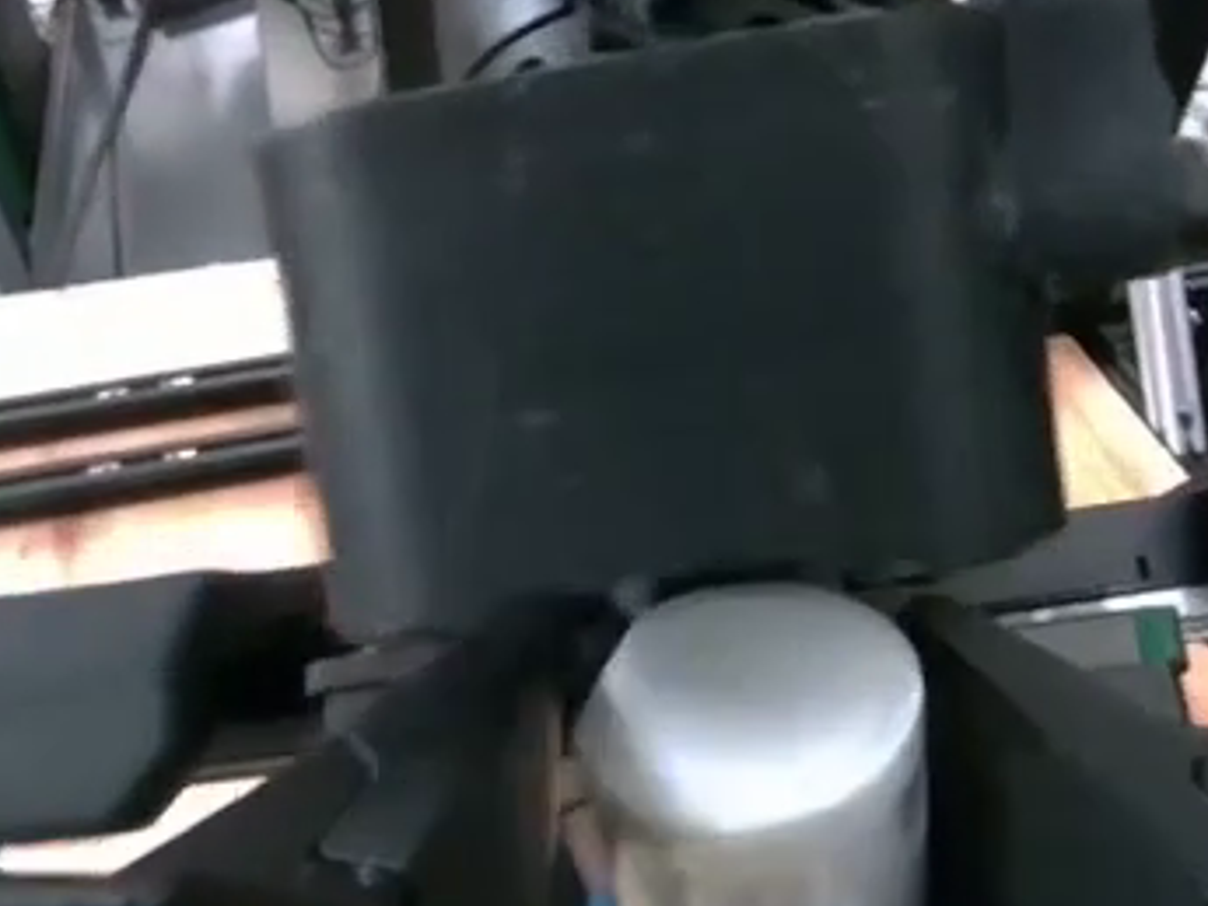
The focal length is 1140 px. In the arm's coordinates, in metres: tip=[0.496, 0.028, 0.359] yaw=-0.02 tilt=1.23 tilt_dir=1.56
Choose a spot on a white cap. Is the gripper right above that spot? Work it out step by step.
White cap: pixel (754, 785)
Where the gripper would land: (742, 668)
Error right in the image ≈ -0.001 m
Error up in the image ≈ -0.025 m
Image right, in the arm's axes = (cos(yaw), sin(yaw)) = (cos(-0.02), sin(-0.02)) = (1.000, -0.020)
Image up, in the arm's axes = (-sin(yaw), cos(yaw)) = (0.020, 1.000)
Move = error right × image right + error up × image up = -0.001 × (1.000, -0.020) + (-0.025) × (0.020, 1.000) = (-0.002, -0.025) m
New position = tip + move = (0.496, 0.028) + (-0.002, -0.025) = (0.494, 0.003) m
Length of the move = √((-0.002)² + (-0.025)²) = 0.025 m
Lined up (within 0.02 m)? 0.025 ≥ 0.02, so no
